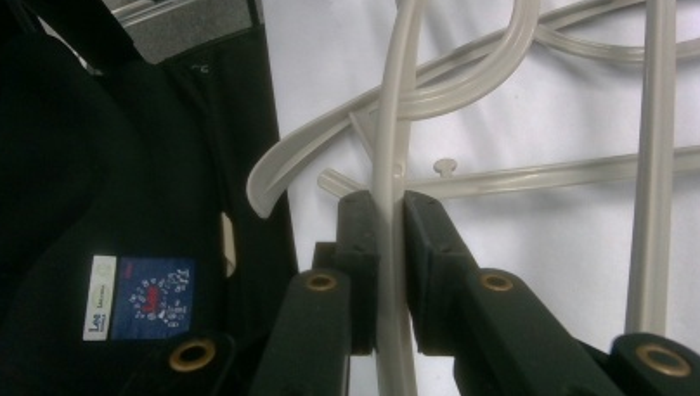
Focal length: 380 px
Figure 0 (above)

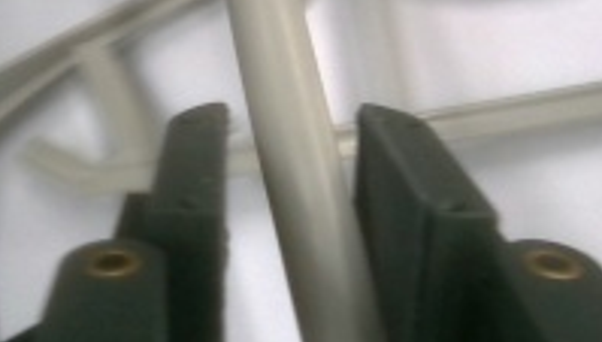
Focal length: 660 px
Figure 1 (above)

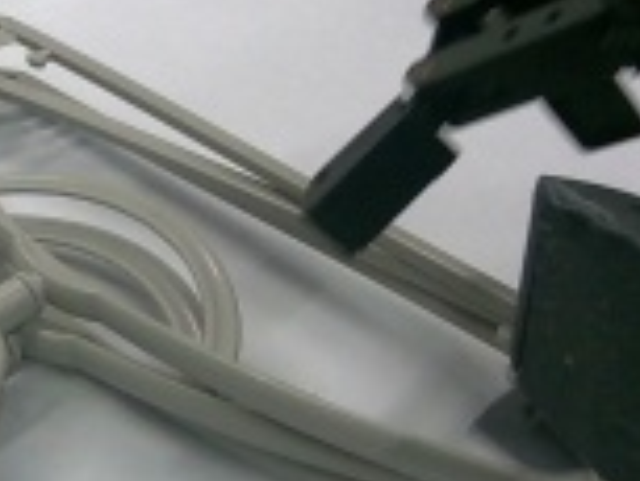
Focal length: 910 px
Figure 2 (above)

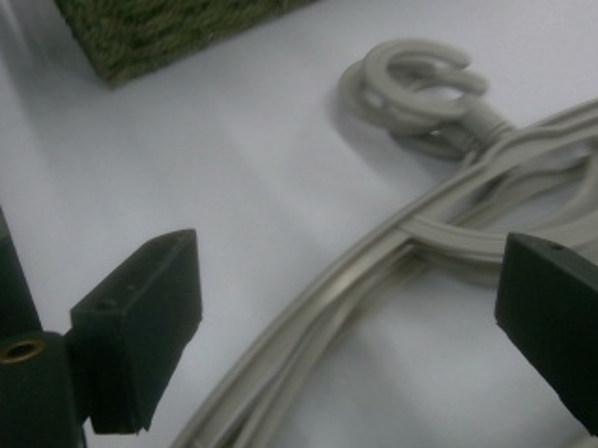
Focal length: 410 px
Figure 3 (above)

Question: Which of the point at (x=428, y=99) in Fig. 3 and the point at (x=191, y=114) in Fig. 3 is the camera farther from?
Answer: the point at (x=191, y=114) in Fig. 3

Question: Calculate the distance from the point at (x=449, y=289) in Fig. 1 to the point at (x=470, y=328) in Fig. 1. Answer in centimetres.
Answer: 0.6 centimetres

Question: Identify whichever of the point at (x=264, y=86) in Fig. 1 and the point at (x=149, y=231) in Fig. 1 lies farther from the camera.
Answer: the point at (x=264, y=86) in Fig. 1

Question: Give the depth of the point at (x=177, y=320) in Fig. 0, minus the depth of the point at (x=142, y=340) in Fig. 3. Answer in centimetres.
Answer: 17.7 centimetres

